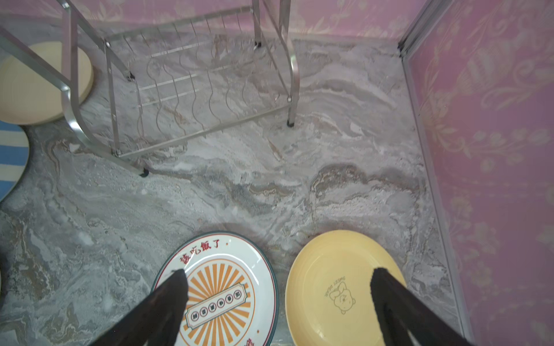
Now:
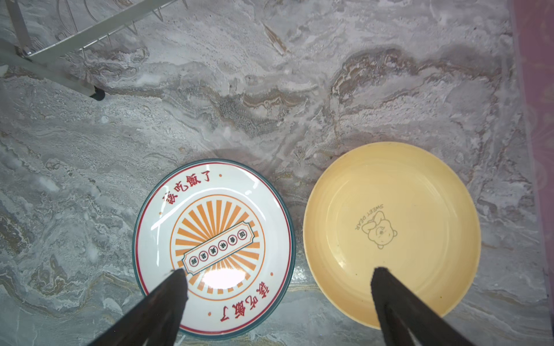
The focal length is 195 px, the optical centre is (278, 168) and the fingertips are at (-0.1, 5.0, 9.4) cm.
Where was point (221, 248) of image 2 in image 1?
[219, 305]
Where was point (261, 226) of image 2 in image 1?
[253, 288]
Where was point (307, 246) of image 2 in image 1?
[288, 307]
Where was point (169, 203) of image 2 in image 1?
[183, 263]
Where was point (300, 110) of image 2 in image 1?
[289, 199]
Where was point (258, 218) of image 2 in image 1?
[251, 281]
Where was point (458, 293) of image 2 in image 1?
out of view
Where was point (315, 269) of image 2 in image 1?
[292, 328]
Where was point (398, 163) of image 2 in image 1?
[354, 246]
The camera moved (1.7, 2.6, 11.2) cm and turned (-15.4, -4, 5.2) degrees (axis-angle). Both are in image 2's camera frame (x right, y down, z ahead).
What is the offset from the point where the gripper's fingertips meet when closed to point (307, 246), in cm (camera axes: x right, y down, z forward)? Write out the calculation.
Match in image 1: (288, 307)
Lens distortion: small
Corrected for the turn = (288, 307) rotated by (15.4, 4, -5.2) degrees = (308, 238)
Shift in y = 238 − 246 = -8 px, too small to triangulate
Depth by eye ≈ 22.8 cm
Right of the camera ≈ 3.4 cm
Down from the camera ≈ 8.5 cm
Offset = (right, down, depth) − fingertips = (3.4, 8.5, 22.8) − (-0.1, 5.0, 9.4) = (3.5, 3.5, 13.4) cm
If I closed now, would that point be between the fingertips? no
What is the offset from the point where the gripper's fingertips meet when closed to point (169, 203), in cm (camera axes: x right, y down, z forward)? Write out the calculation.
Match in image 1: (183, 263)
Lens distortion: small
Corrected for the turn = (183, 263) rotated by (15.4, 4, -5.2) degrees = (212, 209)
Shift in x = 212 − 169 = 43 px
Pixels from centre = 212 − 278 = -66 px
Depth = (focal length × move right − pixels from centre × move ahead) ÷ shift = (195 × 1.7 − (-66) × 11.2) ÷ 43 = (331.5 − (-739.2)) ÷ 43 = 1070.7 ÷ 43 = 24.9 cm
Right of the camera ≈ -14.0 cm
Down from the camera ≈ 4.2 cm
Offset = (right, down, depth) − fingertips = (-14.0, 4.2, 24.9) − (-0.1, 5.0, 9.4) = (-13.9, -0.8, 15.5) cm
If I closed now, would that point be between the fingertips? no
